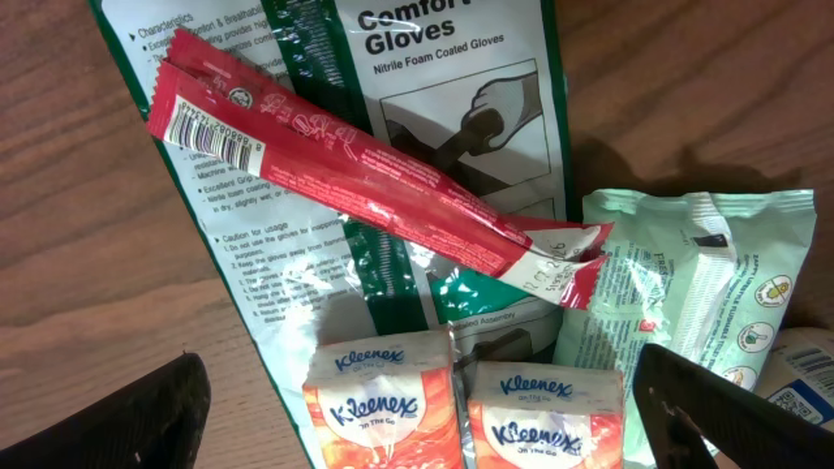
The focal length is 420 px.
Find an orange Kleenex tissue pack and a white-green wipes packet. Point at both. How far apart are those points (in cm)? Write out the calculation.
Orange Kleenex tissue pack: pixel (378, 386), depth: about 14.2 cm
White-green wipes packet: pixel (708, 249), depth: about 14.0 cm
Gap in the image plane: about 11.9 cm
Depth gap = 14.2 - 14.0 = 0.2 cm
Distance = sqrt(gap in the image plane^2 + depth gap^2) = sqrt(11.9^2 + 0.2^2) = 11.9 cm
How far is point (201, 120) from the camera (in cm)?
12.8
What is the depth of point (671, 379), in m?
0.081
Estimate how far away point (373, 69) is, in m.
0.127
